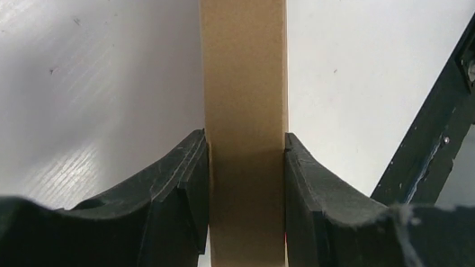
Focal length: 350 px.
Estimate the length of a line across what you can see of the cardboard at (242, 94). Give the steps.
Real size: about 2.7 cm
Opposite edges: (206, 95), (286, 94)
Size in pixels = sqrt((286 - 206)^2 + (95 - 94)^2) = 80 px
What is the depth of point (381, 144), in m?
0.378
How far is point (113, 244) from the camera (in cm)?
4.9
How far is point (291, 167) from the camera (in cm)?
10.7
